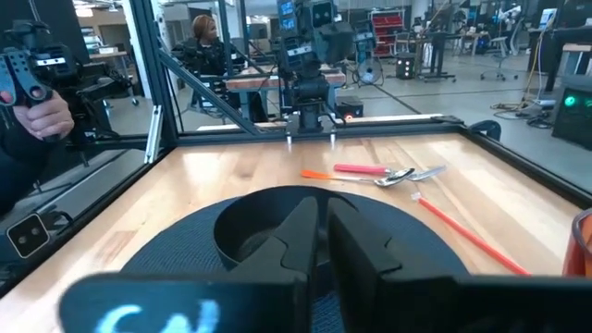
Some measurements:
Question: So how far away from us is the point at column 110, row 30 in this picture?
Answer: I'd estimate 3.621 meters.

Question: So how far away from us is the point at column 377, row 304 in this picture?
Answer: I'd estimate 0.062 meters.

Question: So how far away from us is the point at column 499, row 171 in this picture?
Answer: I'd estimate 0.516 meters.

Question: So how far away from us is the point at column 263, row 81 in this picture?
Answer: I'd estimate 1.820 meters.

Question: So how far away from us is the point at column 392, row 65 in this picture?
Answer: I'd estimate 4.335 meters.

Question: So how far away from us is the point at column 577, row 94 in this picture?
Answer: I'd estimate 2.608 meters.

